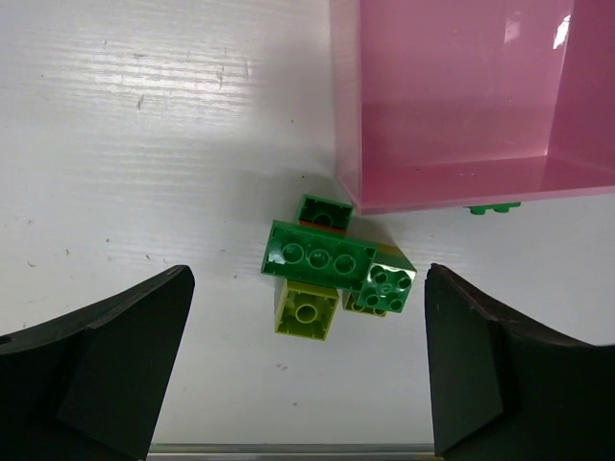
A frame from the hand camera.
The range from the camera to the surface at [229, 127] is 231 mm.
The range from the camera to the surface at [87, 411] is 80 mm.
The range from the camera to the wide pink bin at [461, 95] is 234 mm.
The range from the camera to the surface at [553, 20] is 223 mm.
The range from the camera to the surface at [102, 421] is 86 mm.
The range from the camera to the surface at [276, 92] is 226 mm.
